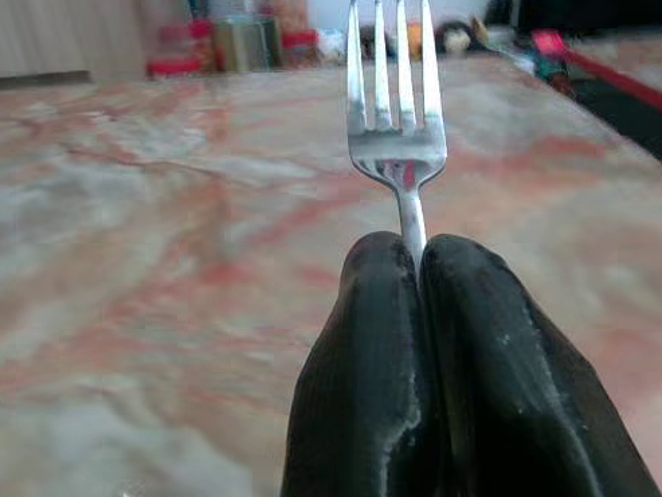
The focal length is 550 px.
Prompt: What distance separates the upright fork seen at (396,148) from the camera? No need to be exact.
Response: Somewhere near 5 in.

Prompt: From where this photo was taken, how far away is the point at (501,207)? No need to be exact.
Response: Its depth is about 15 in.

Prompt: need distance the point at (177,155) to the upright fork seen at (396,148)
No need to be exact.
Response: Estimated: 17 in.

